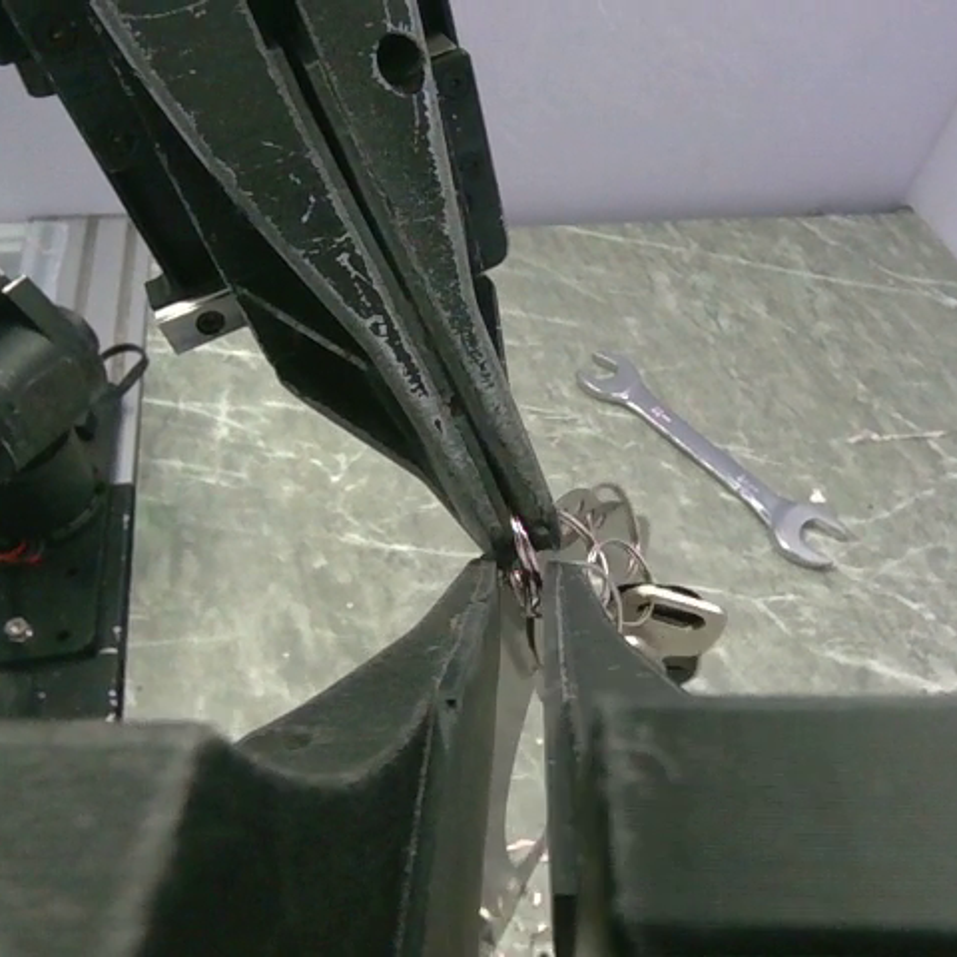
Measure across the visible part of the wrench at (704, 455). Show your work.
Real span: about 18.4 cm
Edge pixels: (596, 374), (802, 529)
Span in the image = sqrt((802 - 596)^2 + (529 - 374)^2) = 258 px
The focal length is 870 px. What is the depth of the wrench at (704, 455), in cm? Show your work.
Depth = focal length * real span / span in the image = 870 * 18.4 / 258 = 62.0 cm
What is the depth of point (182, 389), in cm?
58.2
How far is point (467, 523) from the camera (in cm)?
14.5
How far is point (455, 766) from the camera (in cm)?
7.2
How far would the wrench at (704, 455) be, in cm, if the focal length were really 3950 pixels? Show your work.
Depth = focal length * real span / span in the image = 3950 * 18.4 / 258 = 281.7 cm
